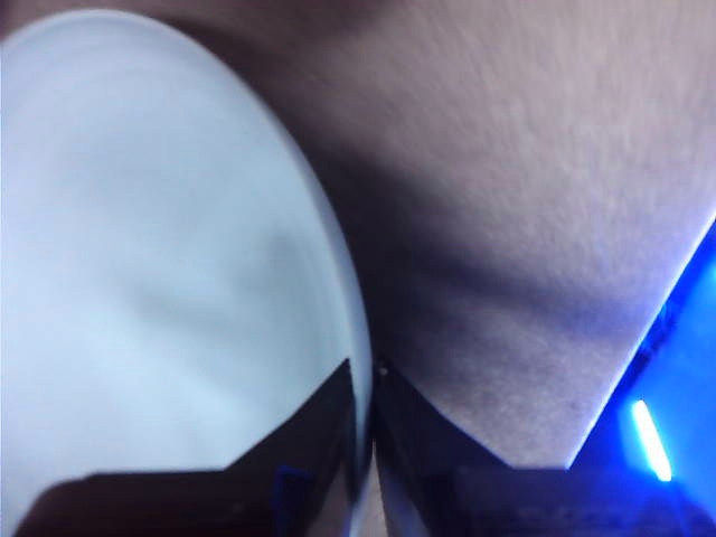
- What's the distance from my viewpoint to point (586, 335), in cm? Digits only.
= 14.2
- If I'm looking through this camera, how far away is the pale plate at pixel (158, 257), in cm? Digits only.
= 17.9
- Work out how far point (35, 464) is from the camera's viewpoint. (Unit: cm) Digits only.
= 19.9
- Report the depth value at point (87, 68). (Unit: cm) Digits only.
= 17.6
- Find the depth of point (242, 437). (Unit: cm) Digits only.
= 17.0
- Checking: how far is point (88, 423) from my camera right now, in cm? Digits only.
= 19.3
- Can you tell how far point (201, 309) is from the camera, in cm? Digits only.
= 17.4
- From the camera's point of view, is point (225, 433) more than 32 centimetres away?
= No
